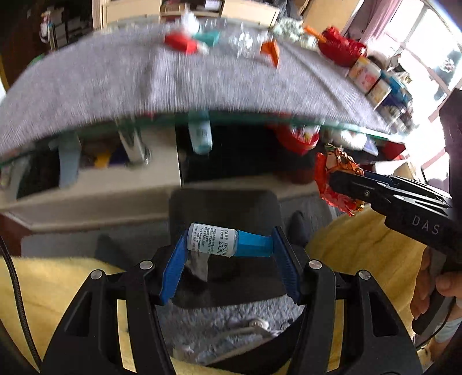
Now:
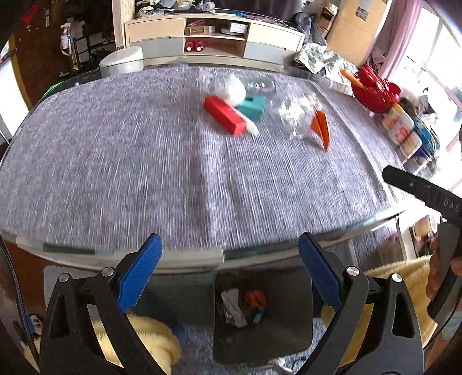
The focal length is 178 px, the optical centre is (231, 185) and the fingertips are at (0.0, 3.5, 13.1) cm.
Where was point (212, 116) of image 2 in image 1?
[170, 45]
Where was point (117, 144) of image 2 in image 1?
[88, 69]
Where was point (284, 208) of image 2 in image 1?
[225, 91]
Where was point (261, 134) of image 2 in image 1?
[211, 54]
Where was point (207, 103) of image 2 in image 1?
[167, 38]
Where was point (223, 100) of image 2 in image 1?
[180, 32]
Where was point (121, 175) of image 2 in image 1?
[88, 83]
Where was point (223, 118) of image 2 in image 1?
[178, 43]
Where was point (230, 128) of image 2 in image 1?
[183, 48]
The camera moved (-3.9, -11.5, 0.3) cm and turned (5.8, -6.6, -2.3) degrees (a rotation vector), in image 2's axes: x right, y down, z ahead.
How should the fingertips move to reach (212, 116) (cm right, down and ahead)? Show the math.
In image 1: (170, 45)
Lens distortion: too large to triangulate
Depth ≈ 24.9 cm
Right of the camera ≈ -2.9 cm
Down from the camera ≈ -10.2 cm
From the fingertips = (right, down, depth) - fingertips = (-2.9, -10.2, 24.9) - (0.0, 3.5, 13.1) = (-2.9, -13.7, 11.8) cm
Would closing now pinch that exact spot? no
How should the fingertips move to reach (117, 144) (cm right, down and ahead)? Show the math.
In image 1: (88, 69)
Lens distortion: too large to triangulate
Depth ≈ 19.9 cm
Right of the camera ≈ -15.4 cm
Down from the camera ≈ -5.5 cm
From the fingertips = (right, down, depth) - fingertips = (-15.4, -5.5, 19.9) - (0.0, 3.5, 13.1) = (-15.4, -9.0, 6.8) cm
Would closing now pinch that exact spot? no
